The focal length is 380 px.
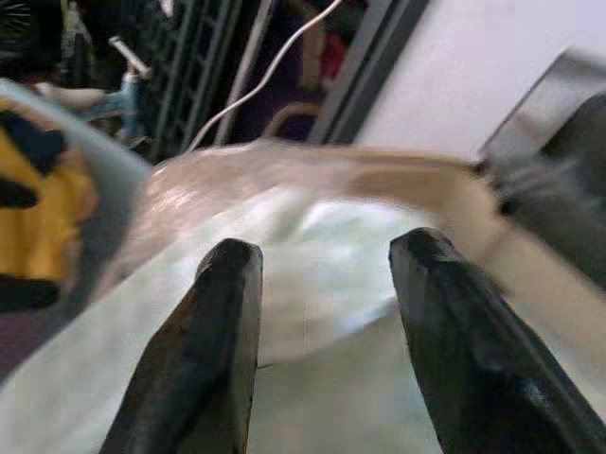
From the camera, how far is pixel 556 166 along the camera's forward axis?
1.258 feet

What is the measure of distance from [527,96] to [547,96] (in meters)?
0.018

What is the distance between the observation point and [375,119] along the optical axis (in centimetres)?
82.3

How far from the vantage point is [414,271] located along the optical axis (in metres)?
0.084

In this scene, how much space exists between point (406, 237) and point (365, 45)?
2.547ft

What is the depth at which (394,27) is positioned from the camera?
0.733m

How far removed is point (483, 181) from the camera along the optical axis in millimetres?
424

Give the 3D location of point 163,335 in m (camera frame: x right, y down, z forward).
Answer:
(-0.024, 0.019, 0.065)

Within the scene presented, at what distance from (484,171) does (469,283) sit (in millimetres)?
403

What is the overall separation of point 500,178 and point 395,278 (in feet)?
1.239

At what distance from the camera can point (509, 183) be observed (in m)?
0.413

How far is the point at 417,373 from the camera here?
85 mm

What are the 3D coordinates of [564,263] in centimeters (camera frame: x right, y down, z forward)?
(25.0, 3.9, 36.5)

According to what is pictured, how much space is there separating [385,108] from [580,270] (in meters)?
0.537

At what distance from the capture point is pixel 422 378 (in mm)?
80

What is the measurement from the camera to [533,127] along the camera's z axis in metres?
0.402

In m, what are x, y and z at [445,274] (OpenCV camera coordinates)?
(0.027, 0.010, 0.072)

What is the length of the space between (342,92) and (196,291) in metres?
0.809
